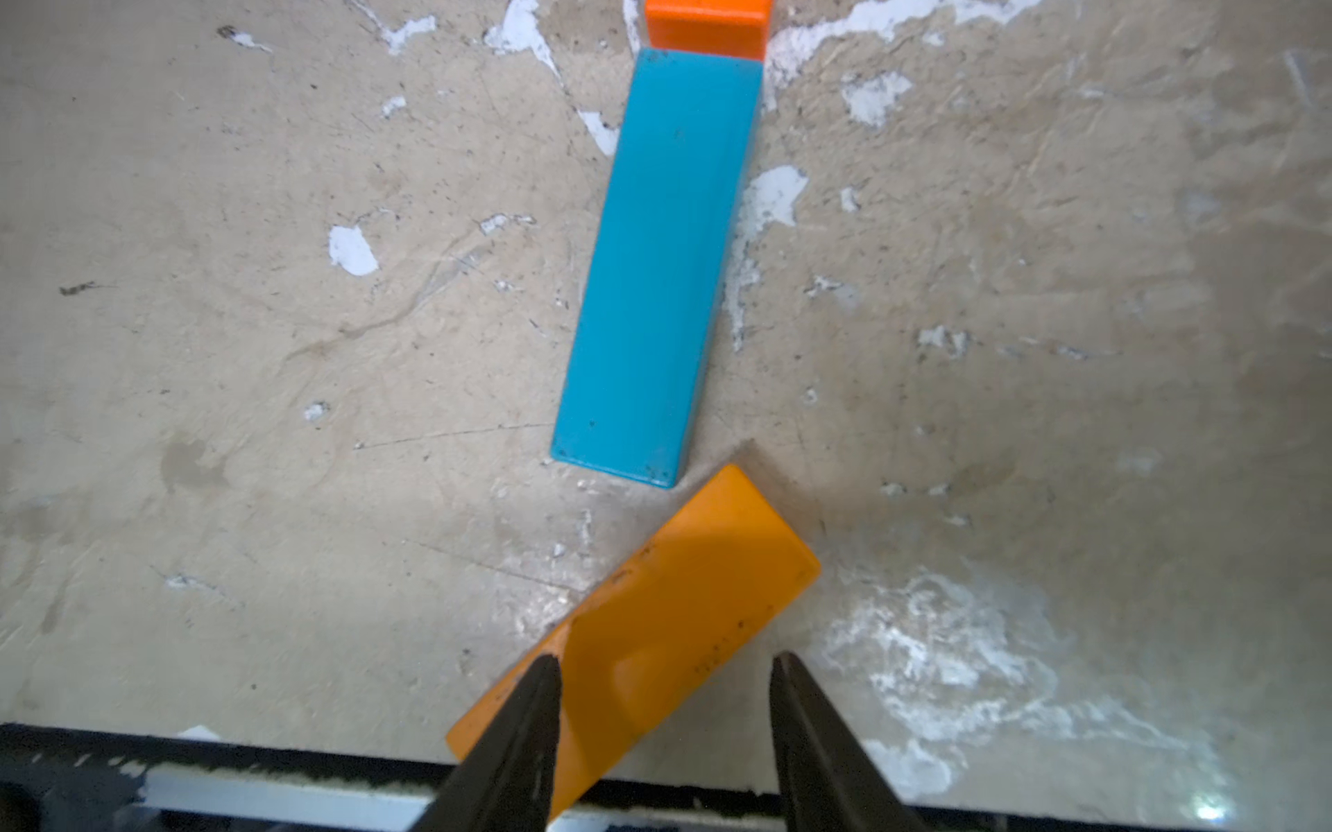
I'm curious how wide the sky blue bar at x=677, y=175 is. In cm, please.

2.9 centimetres.

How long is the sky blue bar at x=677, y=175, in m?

0.090 metres.

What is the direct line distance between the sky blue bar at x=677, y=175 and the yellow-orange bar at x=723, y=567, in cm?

8.2 centimetres.

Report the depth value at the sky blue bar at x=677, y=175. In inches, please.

4.1 inches.

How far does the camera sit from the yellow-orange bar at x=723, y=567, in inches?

4.1 inches.

